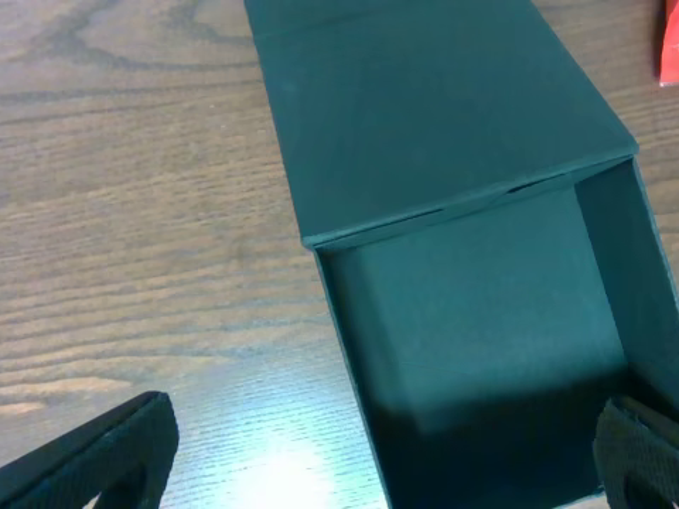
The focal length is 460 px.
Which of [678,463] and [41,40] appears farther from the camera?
[41,40]

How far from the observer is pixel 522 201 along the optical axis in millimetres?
329

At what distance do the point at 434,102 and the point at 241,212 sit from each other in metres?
0.155

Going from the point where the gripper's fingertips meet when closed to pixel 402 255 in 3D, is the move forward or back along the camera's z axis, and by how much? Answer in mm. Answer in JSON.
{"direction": "forward", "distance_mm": 235}

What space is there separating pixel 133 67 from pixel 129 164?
0.072m

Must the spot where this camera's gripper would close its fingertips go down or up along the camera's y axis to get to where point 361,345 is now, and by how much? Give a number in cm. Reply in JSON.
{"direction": "down", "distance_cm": 3.1}

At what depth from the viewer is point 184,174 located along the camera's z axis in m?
0.341

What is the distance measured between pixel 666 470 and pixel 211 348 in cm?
30.4

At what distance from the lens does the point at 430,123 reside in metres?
0.288

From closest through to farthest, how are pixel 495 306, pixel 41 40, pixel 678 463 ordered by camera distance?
pixel 678 463, pixel 495 306, pixel 41 40

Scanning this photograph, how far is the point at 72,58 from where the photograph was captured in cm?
34.9

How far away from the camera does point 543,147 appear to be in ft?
0.858

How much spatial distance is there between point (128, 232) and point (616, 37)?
1.288 ft

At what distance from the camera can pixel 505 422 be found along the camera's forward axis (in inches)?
12.66

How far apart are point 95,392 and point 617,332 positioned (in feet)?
1.240

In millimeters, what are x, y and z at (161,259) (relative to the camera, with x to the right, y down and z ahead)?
(-125, 3, 339)

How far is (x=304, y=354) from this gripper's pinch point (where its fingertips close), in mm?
242

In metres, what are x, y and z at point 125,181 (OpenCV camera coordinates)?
(-0.152, -0.052, 0.343)

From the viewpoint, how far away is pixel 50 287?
341 millimetres

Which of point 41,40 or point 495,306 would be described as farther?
point 41,40

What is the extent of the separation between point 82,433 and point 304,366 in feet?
0.854

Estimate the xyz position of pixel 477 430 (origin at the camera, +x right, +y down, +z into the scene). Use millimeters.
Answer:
(100, 127, 322)

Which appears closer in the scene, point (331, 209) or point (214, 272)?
point (331, 209)

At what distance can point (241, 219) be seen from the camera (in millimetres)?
338

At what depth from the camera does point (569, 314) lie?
32.3cm

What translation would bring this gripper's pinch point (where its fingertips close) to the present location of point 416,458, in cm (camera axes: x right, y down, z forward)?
(4.7, 11.2, 22.8)

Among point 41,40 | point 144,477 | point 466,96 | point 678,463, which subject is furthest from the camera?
point 41,40
